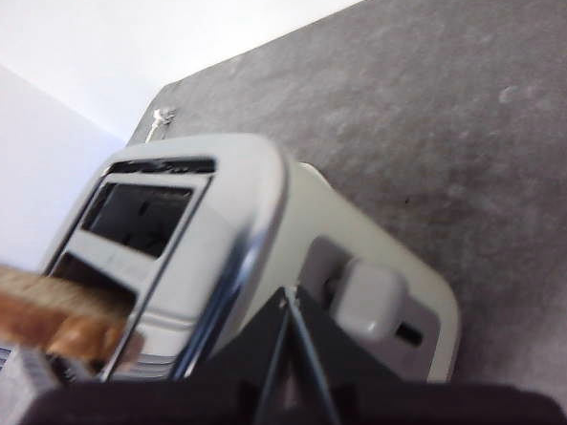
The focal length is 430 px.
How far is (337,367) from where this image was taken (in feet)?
0.28

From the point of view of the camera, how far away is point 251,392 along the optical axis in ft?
0.23

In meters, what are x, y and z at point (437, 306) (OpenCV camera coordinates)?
(0.086, 0.052, 0.239)

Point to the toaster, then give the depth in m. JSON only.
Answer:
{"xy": [217, 225], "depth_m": 0.168}

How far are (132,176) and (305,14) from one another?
0.45 meters

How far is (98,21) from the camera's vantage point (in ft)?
2.71

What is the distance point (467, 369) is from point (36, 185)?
1.13 metres

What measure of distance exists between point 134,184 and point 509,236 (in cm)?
23.5

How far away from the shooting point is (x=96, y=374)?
0.600 feet

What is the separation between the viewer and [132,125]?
1.08 metres

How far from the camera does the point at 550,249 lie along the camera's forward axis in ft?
0.83

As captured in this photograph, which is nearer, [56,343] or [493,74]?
[56,343]

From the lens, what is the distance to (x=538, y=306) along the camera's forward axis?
24.5cm

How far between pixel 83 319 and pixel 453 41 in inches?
14.78

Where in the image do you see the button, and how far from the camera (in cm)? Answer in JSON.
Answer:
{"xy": [370, 301], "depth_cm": 16.3}

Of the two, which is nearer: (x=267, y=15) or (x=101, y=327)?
(x=101, y=327)

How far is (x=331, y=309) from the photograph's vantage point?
0.18 m

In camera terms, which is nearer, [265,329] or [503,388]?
[503,388]

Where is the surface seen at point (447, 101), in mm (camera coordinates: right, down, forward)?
(139, -94, 364)
